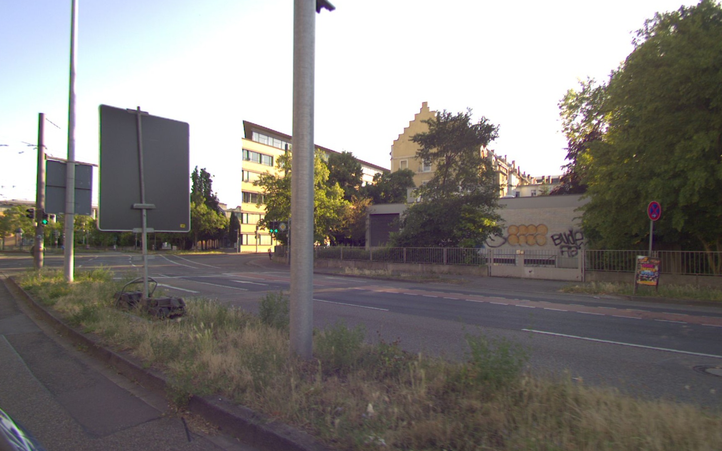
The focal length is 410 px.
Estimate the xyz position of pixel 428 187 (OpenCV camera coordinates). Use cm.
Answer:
(364, -202, 2256)

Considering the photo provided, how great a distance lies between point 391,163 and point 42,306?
6129 centimetres

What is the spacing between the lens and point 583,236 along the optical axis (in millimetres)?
29196

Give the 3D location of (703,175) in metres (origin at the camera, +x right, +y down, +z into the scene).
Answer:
(10.43, -1.48, 12.96)

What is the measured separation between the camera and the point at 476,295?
13.6 m

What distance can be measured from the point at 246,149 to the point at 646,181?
209 ft

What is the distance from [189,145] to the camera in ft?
25.2

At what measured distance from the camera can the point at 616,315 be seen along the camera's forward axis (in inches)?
371

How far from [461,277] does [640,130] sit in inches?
380

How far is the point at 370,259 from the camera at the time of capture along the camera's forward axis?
24.9m

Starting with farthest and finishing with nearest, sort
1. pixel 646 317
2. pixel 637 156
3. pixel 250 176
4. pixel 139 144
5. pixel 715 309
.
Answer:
1. pixel 250 176
2. pixel 637 156
3. pixel 715 309
4. pixel 646 317
5. pixel 139 144

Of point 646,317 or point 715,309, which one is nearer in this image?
point 646,317

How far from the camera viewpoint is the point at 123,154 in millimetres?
6810

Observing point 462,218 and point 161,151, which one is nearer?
point 161,151

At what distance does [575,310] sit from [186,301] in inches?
381

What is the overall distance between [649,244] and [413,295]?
1306 centimetres

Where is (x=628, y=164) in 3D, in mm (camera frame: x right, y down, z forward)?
(10086, -2245, 15997)

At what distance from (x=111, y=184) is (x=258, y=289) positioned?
8618mm

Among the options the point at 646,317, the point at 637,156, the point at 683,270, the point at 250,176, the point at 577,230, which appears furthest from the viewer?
the point at 250,176

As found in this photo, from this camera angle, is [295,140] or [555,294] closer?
[295,140]

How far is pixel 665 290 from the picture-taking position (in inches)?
528

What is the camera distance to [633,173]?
15185 millimetres

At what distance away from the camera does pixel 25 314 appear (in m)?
8.51
